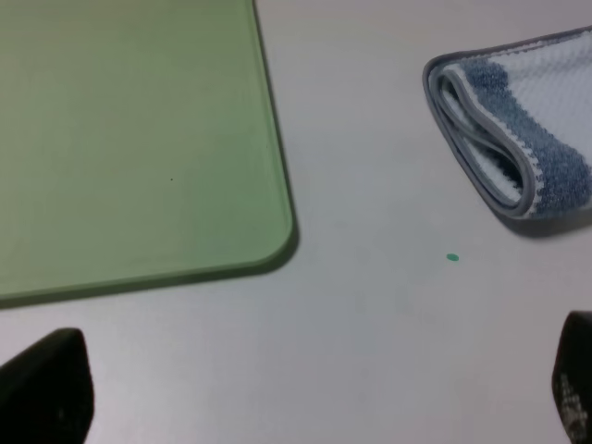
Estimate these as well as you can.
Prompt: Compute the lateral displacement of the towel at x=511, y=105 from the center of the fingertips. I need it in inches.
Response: right by 6.3in

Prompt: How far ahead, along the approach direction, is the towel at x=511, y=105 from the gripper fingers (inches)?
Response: about 13.1in

